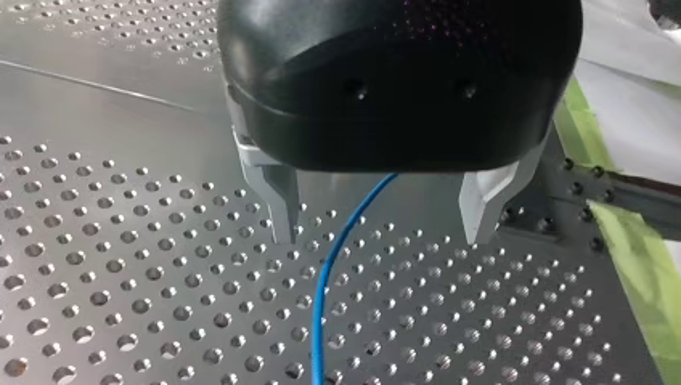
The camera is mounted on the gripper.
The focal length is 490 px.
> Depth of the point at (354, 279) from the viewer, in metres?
0.288 m
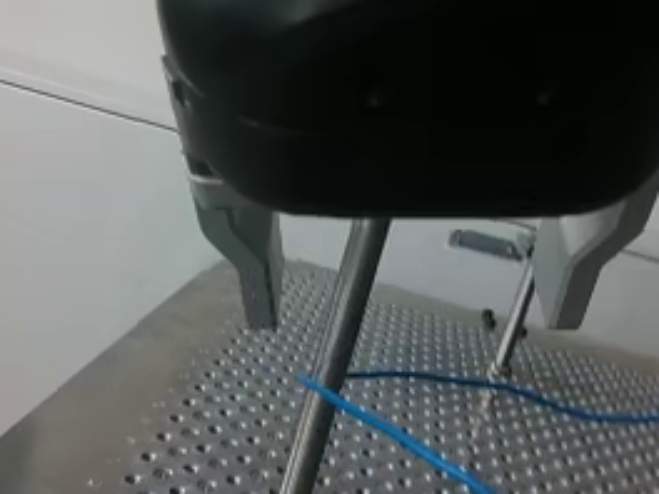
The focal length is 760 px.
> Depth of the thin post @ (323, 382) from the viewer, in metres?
0.248 m
